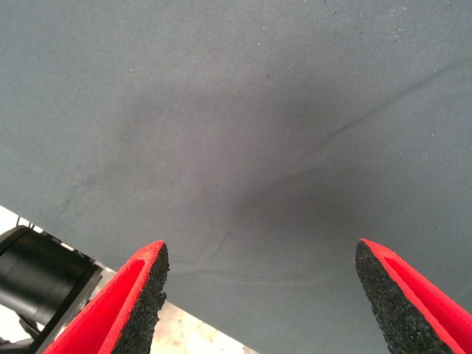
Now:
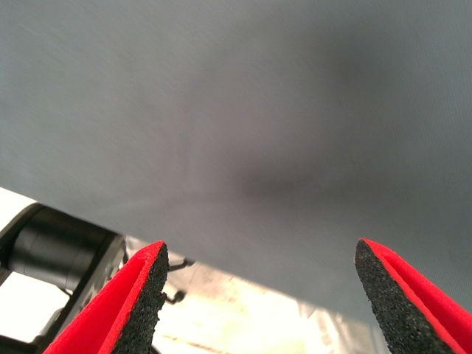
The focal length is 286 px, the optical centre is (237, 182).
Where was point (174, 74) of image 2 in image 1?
[233, 189]
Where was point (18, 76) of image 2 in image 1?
[112, 165]
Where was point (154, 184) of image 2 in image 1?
[189, 256]
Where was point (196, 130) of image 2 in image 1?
[236, 226]
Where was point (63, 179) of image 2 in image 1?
[113, 239]
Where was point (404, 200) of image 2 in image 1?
hidden
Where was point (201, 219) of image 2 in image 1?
[218, 286]
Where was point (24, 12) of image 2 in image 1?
[139, 131]
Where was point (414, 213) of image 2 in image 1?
hidden
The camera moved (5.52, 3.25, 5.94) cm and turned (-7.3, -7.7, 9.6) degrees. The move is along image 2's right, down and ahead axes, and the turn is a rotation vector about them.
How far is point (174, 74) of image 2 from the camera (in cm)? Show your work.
Match in image 1: (233, 189)
Lens distortion: small
Without the rotation = (233, 189) rotated by (7.3, 7.7, -9.6) degrees = (270, 150)
Shift in x = 270 − 174 = 96 px
Pixels from centre = 270 − 237 = 33 px
Depth = (focal length × move right − pixels from centre × move ahead) ÷ shift = (286 × 5.52 − 33 × 5.94) ÷ 96 = (1578.72 − 196.02) ÷ 96 = 1382.7 ÷ 96 = 14.4 cm
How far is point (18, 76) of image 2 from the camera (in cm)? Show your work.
Match in image 1: (112, 165)
Lens distortion: small
Without the rotation = (112, 165) rotated by (7.3, 7.7, -9.6) degrees = (150, 147)
Shift in x = 150 − 18 = 132 px
Pixels from centre = 150 − 237 = -87 px
Depth = (focal length × move right − pixels from centre × move ahead) ÷ shift = (286 × 5.52 − (-87) × 5.94) ÷ 132 = (1578.72 − (-516.78)) ÷ 132 = 2095.5 ÷ 132 = 15.9 cm
